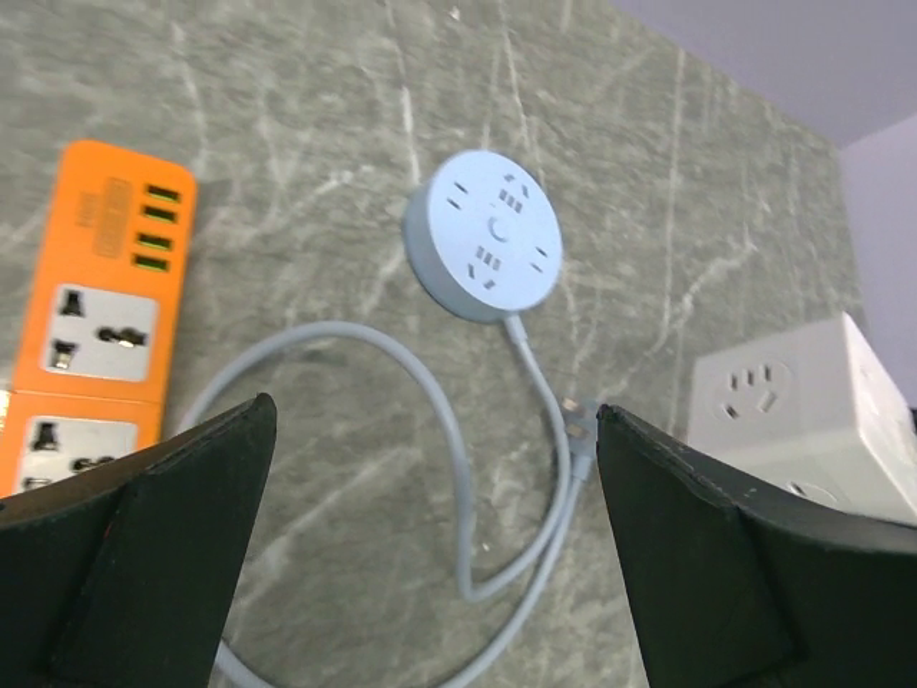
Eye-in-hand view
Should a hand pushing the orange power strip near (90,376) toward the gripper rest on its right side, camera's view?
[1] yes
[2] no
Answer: 2
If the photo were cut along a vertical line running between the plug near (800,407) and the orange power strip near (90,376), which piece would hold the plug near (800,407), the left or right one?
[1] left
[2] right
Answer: 2
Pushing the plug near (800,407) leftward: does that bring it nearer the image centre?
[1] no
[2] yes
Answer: 2
